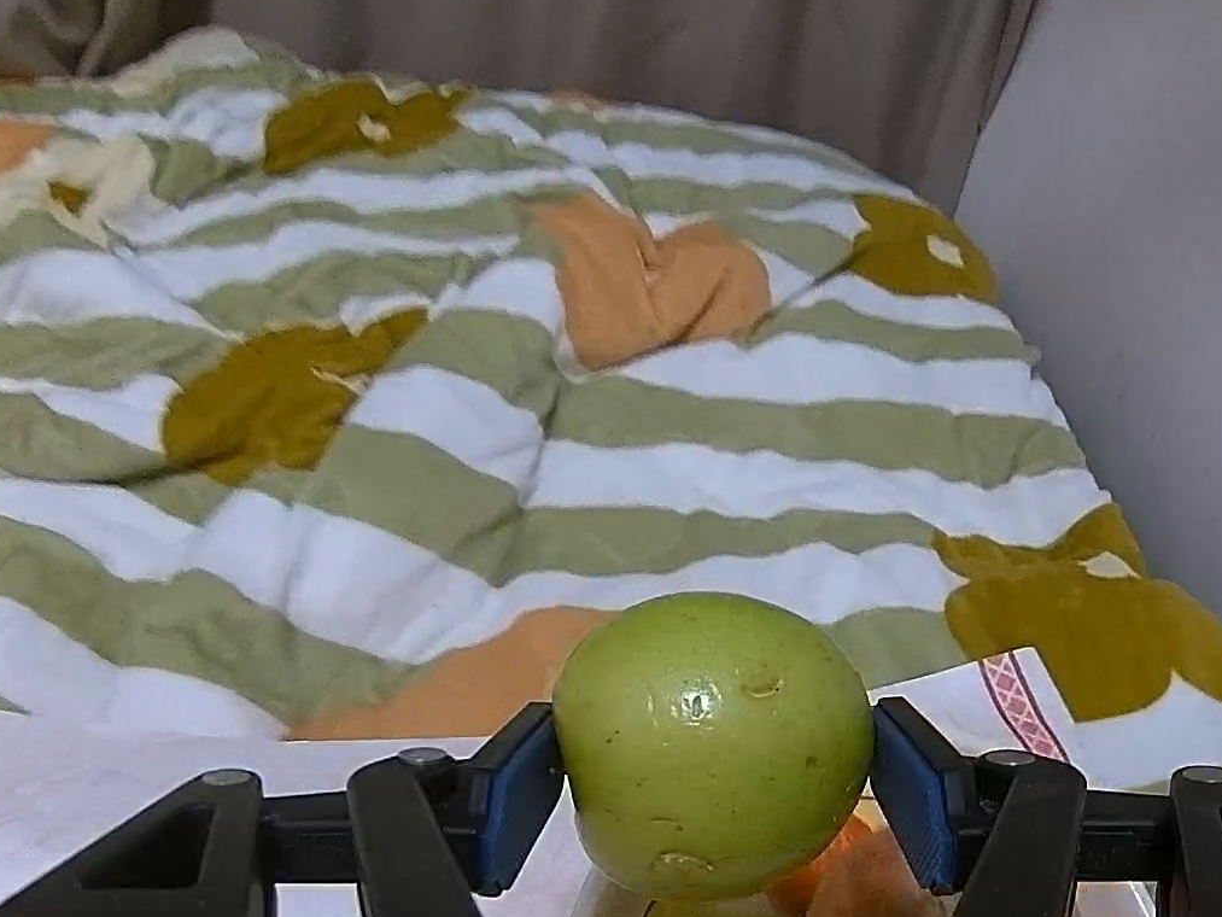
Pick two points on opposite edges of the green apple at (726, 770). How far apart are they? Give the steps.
Physical size: about 4.9 cm
Opposite edges: (678, 592), (759, 892)
Size in pixels = sqrt((759 - 678)^2 + (892 - 592)^2) = 311 px
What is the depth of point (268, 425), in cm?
55.8
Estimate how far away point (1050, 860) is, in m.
0.082
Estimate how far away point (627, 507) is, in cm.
63.4
